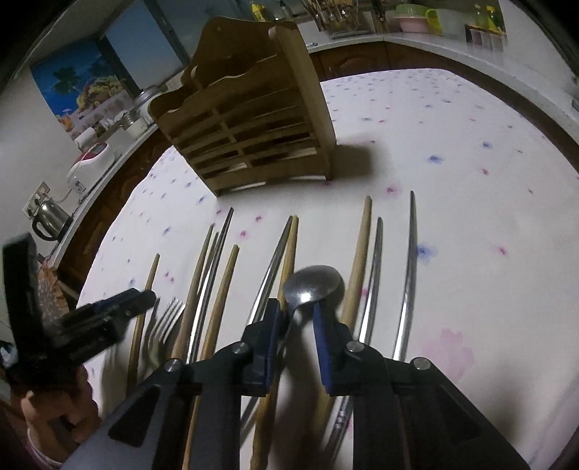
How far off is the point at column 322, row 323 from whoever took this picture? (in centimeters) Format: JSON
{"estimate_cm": 9.9}
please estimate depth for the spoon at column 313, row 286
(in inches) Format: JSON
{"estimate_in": 5.0}
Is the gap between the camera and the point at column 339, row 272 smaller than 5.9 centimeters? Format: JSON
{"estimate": false}
